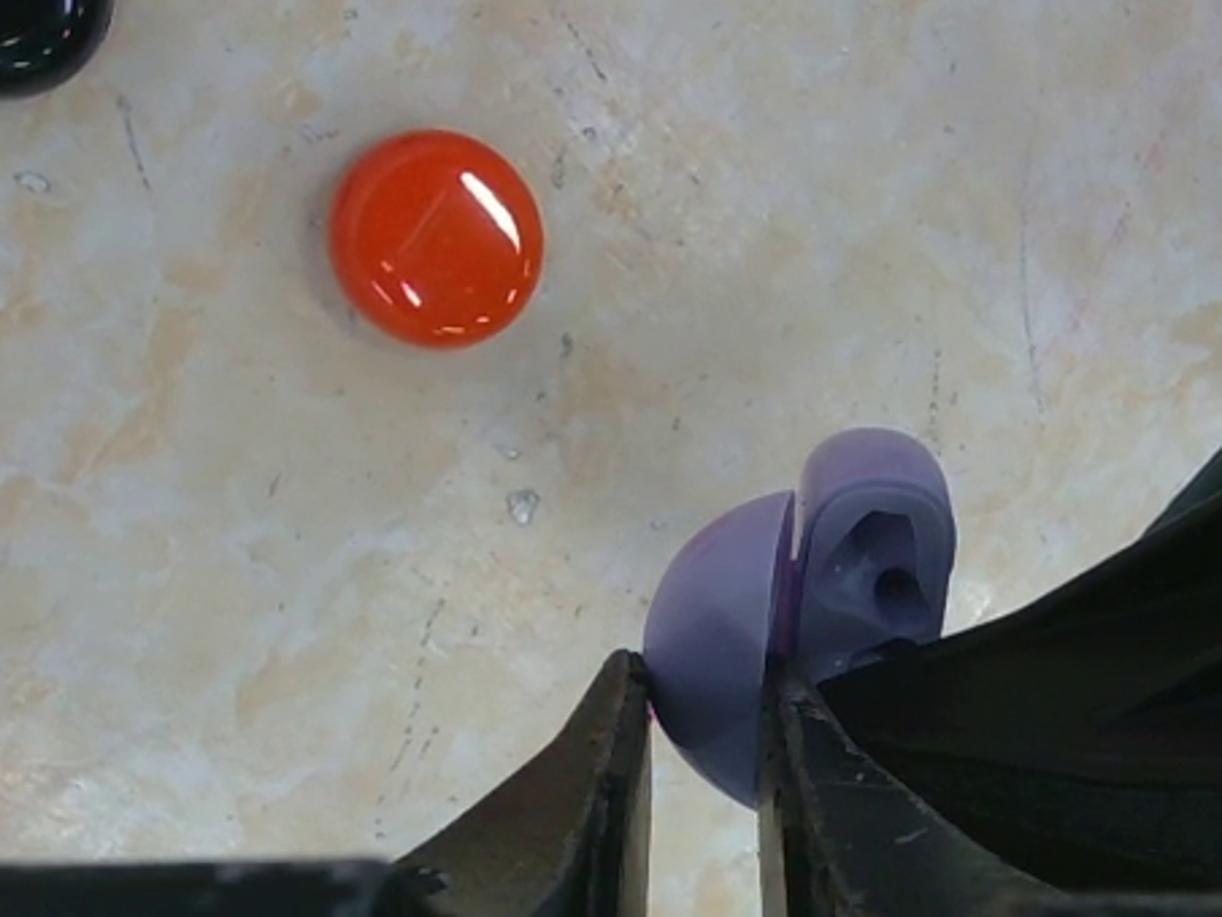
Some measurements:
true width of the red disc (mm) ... 47
